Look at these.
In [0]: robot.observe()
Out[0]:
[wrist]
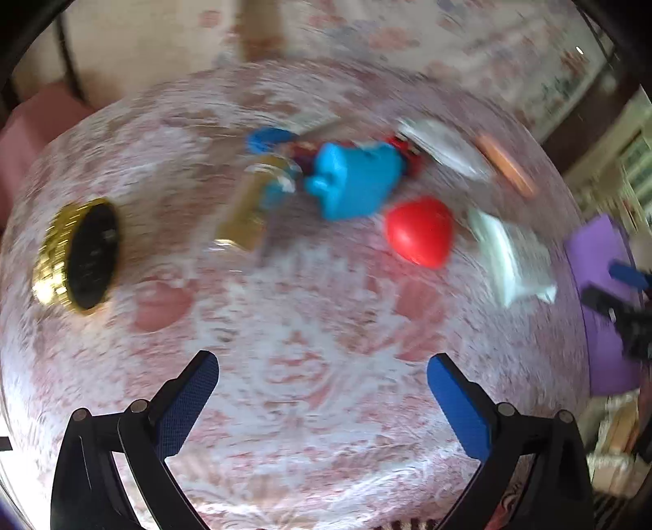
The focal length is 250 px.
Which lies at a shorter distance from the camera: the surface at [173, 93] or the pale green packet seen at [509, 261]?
pale green packet seen at [509, 261]
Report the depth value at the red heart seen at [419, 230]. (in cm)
19.7
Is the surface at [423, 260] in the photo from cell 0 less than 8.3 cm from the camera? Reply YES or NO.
NO.
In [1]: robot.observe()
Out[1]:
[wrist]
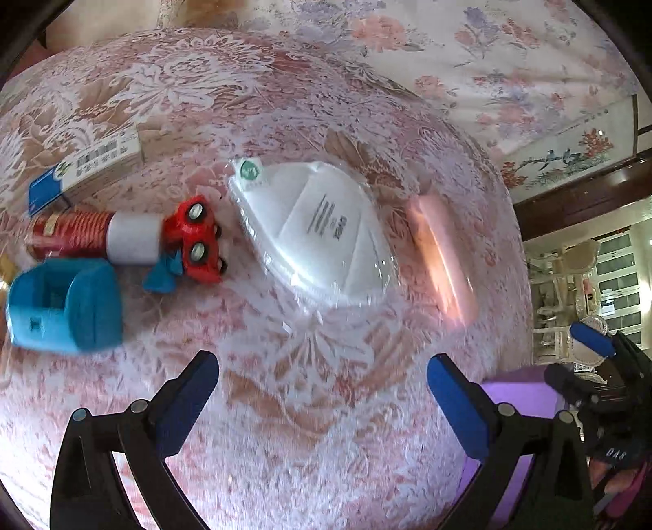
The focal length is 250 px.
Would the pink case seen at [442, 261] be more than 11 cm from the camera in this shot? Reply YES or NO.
YES.
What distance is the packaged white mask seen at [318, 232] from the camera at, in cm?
16.5
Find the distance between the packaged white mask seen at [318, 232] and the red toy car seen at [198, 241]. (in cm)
7.7
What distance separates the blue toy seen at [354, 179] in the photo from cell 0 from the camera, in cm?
17.9
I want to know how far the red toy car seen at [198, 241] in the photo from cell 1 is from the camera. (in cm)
13.0
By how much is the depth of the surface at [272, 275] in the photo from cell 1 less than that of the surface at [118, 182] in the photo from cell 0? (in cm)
3.9
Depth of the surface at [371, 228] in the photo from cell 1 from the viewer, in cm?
19.0
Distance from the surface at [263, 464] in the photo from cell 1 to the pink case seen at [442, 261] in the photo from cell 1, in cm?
23.6
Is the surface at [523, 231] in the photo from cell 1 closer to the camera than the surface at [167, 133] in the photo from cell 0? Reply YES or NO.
NO.
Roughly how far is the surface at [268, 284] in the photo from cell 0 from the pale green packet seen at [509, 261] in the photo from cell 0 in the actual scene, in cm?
23.1
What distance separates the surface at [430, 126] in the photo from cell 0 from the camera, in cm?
27.1
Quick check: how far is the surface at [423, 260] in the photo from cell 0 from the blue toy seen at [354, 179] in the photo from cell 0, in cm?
9.1
